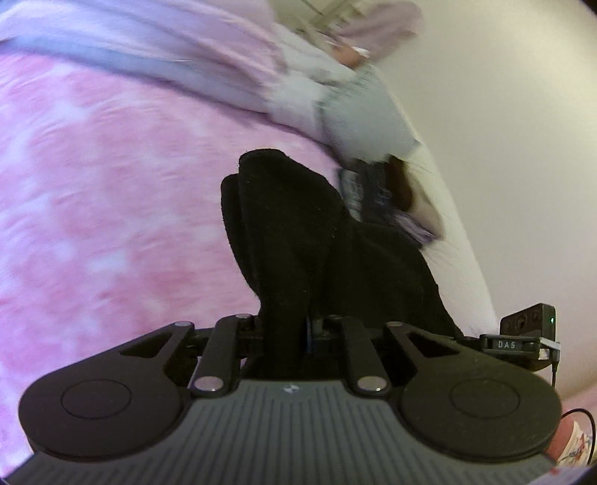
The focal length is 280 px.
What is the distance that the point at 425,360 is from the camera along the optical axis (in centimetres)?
6.7

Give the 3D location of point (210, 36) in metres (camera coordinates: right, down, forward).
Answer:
(-0.170, -0.435, 0.465)

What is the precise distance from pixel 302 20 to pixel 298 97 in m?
1.362

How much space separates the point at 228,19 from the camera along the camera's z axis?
44.6cm

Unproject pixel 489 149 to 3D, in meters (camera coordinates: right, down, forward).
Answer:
(0.940, -0.434, 1.036)

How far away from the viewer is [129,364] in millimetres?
62

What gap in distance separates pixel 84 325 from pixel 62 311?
0.033 m

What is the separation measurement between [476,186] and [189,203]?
1.211 m

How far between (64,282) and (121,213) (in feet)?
0.469

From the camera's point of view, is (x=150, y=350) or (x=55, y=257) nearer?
(x=150, y=350)

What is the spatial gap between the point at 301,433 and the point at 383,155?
1.039m

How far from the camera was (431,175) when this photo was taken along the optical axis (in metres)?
1.089

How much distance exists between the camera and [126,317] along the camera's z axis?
0.313m

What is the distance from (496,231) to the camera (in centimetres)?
99.3

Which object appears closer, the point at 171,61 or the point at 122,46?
the point at 122,46

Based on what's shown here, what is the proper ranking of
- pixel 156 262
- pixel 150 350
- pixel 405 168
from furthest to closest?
pixel 405 168 > pixel 156 262 > pixel 150 350

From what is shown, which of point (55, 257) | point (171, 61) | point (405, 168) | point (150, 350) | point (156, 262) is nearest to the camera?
point (150, 350)

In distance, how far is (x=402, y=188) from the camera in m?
0.770

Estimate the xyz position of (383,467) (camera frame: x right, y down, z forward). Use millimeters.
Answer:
(17, 41, 36)

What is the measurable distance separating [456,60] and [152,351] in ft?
5.836

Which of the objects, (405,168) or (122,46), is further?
(405,168)

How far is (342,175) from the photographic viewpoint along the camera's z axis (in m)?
0.939

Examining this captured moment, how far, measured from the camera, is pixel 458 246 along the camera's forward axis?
3.179 ft
